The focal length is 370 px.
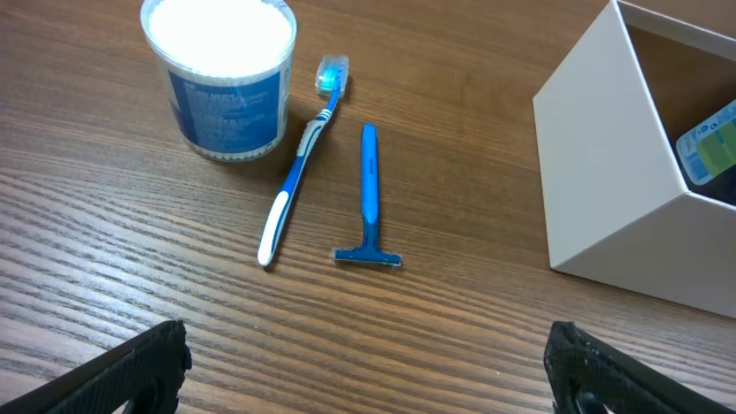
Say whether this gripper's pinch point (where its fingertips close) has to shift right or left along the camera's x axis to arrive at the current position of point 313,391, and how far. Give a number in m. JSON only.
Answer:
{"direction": "left", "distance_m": 0.028}

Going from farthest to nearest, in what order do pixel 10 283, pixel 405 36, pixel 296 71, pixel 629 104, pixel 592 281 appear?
1. pixel 405 36
2. pixel 296 71
3. pixel 592 281
4. pixel 629 104
5. pixel 10 283

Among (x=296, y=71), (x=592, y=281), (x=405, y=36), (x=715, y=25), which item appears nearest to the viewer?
(x=592, y=281)

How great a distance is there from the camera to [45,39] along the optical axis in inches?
10.76

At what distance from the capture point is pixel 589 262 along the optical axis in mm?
242

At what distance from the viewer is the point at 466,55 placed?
0.376 metres

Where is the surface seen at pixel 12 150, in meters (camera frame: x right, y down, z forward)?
(-0.217, -0.035, 0.224)

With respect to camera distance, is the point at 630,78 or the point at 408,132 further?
the point at 408,132

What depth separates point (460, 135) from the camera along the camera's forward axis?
314 millimetres

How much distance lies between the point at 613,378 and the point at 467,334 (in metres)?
0.164

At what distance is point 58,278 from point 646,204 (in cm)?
30.9

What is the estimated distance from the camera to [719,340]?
264mm

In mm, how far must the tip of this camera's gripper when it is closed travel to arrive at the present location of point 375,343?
125

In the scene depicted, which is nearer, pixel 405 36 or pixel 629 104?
pixel 629 104

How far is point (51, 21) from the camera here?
11.17 inches

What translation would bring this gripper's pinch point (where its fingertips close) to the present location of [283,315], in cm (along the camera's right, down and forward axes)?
(-4.8, 2.7, 11.4)

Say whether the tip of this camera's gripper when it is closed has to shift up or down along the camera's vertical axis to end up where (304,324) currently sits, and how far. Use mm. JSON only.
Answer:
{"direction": "down", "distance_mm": 32}

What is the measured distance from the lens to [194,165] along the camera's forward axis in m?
0.246

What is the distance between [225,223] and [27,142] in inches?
5.25

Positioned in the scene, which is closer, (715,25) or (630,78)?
(630,78)

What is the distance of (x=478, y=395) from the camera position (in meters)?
0.210

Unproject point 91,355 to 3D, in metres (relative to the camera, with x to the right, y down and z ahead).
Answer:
(-0.136, 0.072, 0.180)

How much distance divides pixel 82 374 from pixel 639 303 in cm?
31.9

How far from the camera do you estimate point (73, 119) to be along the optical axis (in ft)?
0.800

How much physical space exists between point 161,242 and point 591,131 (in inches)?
11.23

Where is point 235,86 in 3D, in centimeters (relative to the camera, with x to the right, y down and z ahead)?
(-7.1, -6.4, 19.7)
